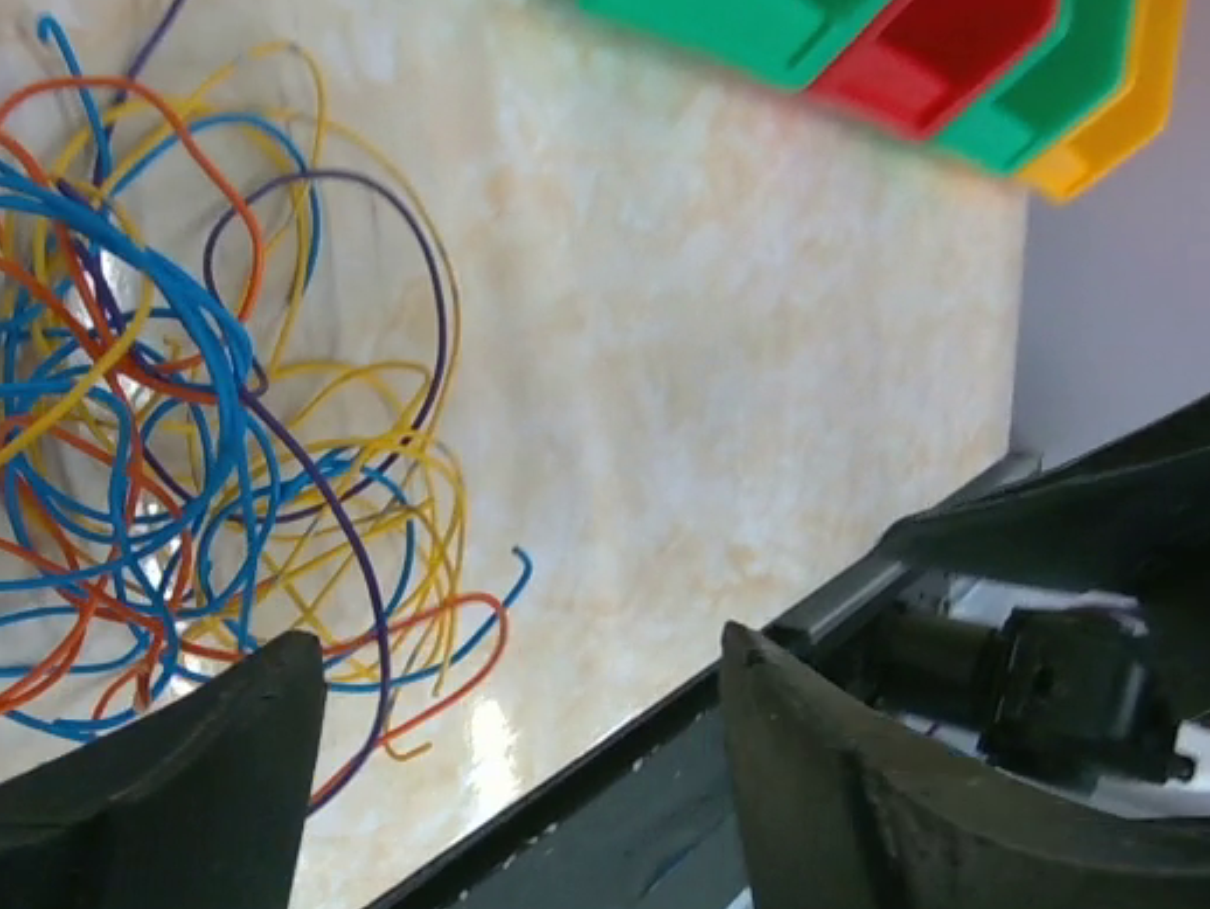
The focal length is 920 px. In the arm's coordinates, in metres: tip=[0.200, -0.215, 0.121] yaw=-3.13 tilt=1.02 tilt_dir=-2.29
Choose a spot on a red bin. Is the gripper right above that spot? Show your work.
Red bin: pixel (954, 31)
Going straight down, the gripper lands at: (239, 570)
Error right in the picture ~ 0.339 m
Error up in the picture ~ 0.188 m
Picture right, in the arm's axes = (cos(yaw), sin(yaw)) = (cos(-3.13), sin(-3.13)) = (-1.000, -0.012)
Picture up, in the arm's axes = (-sin(yaw), cos(yaw)) = (0.012, -1.000)
Move = error right * picture right + error up * picture up = 0.339 * (-1.000, -0.012) + 0.188 * (0.012, -1.000) = (-0.337, -0.192) m
Goal = tip + move = (0.200, -0.215) + (-0.337, -0.192) = (-0.137, -0.407) m
Distance to move = sqrt((-0.337)**2 + (-0.192)**2) = 0.388 m
Lined up (within 0.02 m)? 0.388 >= 0.02, so no
